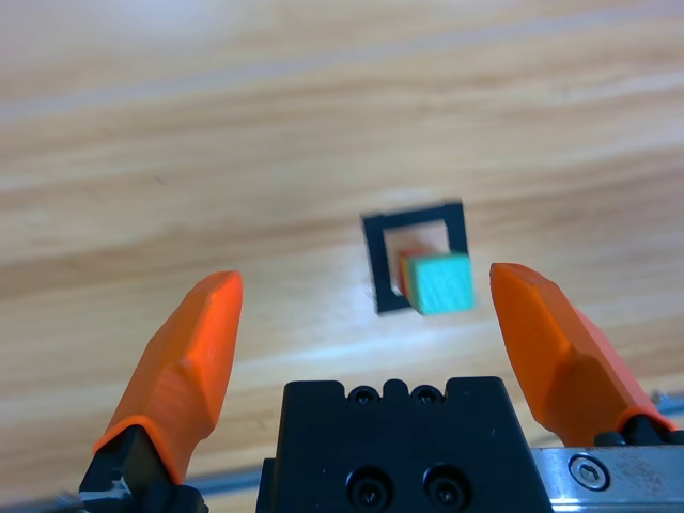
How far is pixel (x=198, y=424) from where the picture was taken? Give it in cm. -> 9.9cm.
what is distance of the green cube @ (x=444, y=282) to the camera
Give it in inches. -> I'd say 12.1in.
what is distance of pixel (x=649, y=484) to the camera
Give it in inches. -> 2.5in, roughly.
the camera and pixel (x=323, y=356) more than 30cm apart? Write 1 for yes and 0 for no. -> 1
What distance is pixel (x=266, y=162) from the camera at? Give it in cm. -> 41.2cm or so.
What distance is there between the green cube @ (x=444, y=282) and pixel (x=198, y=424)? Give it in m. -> Looks like 0.237m.
